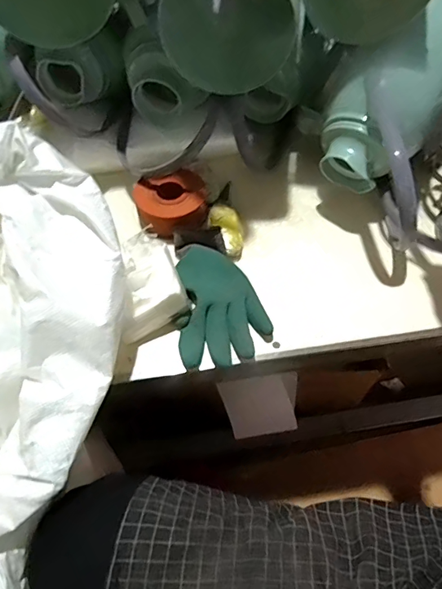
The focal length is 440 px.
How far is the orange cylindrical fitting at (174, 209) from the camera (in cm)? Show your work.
Opposite edges: (134, 203), (208, 203)
True size ~ 10.4 cm
Apparent size = 208 - 134 = 74 px
Depth = focal length * true size / apparent size = 440 * 10.4 / 74 = 61.8 cm
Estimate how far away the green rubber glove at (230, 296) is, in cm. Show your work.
Opposite edges: (217, 239), (217, 368)
True size ~ 16.1 cm
Apparent size = 368 - 239 = 129 px
Depth = focal length * true size / apparent size = 440 * 16.1 / 129 = 54.9 cm
